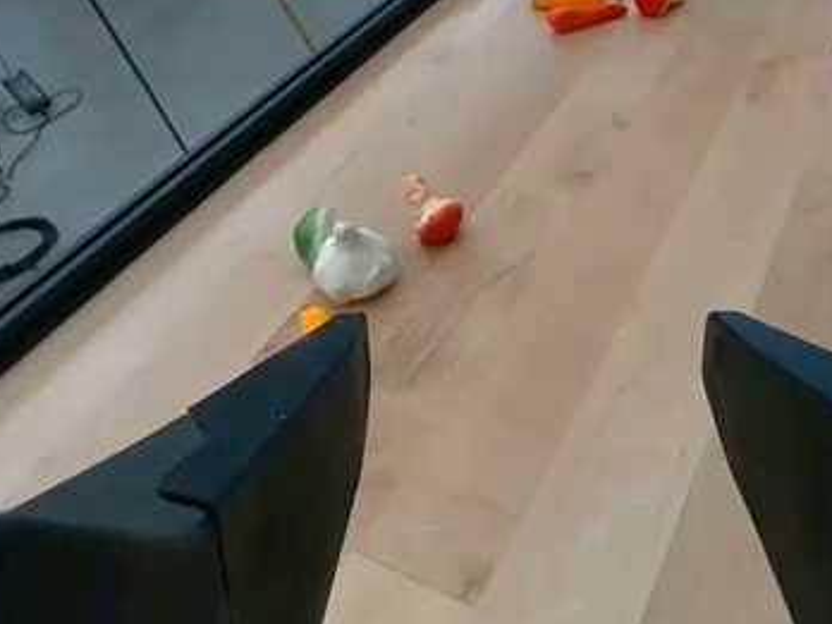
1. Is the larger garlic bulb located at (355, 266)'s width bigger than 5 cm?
no
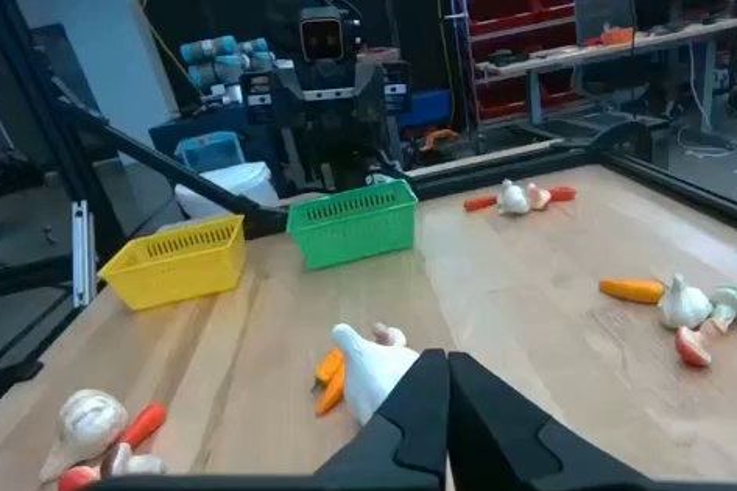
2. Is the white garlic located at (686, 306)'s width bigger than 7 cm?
no
